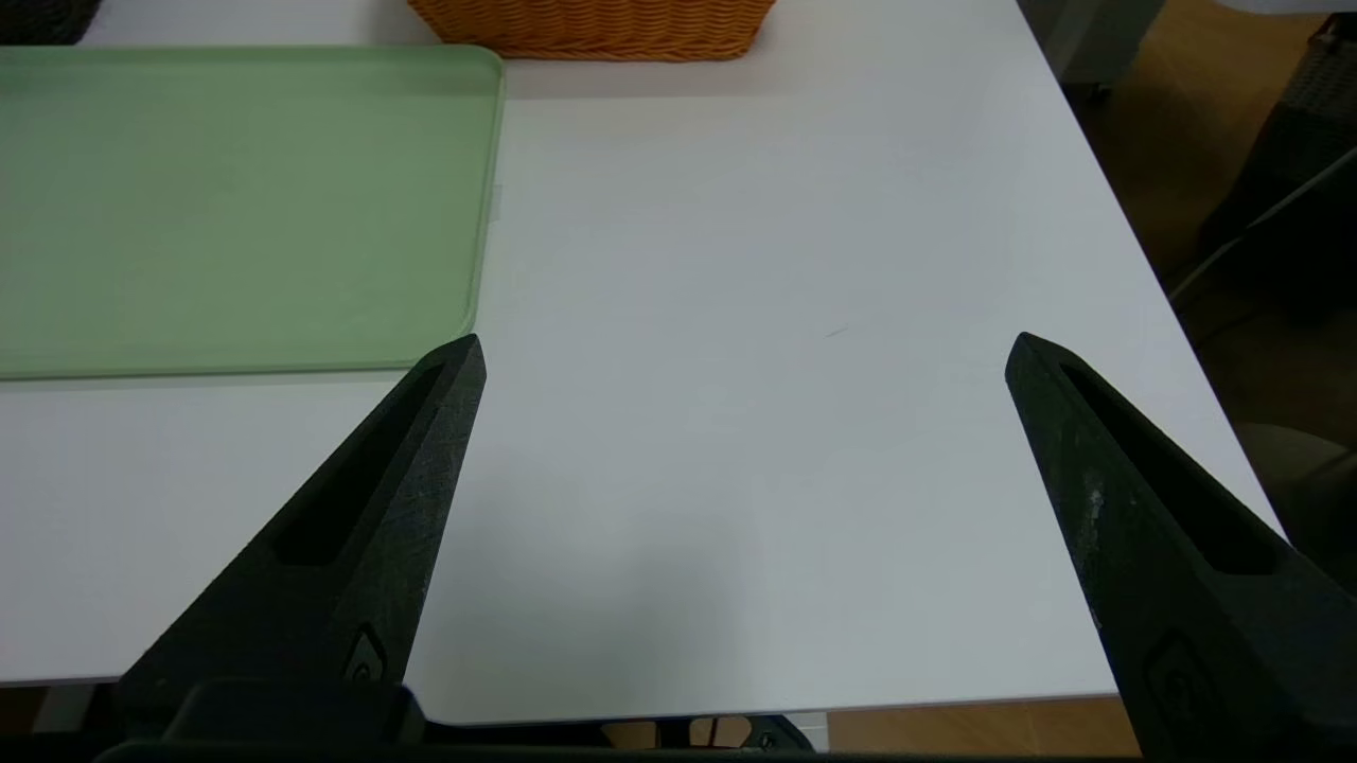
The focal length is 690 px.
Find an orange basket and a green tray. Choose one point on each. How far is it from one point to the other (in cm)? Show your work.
Orange basket: at (694, 33), depth: about 47.1 cm
Green tray: at (247, 183), depth: about 42.3 cm
Difference across the image: about 30.2 cm
Depth difference = 47.1 - 42.3 = 4.8 cm
Straight-line distance = sqrt(difference across the image^2 + depth difference^2) = sqrt(30.2^2 + 4.8^2) = 30.6 cm
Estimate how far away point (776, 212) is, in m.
0.425
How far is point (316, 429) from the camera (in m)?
0.343
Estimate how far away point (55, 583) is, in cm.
30.2
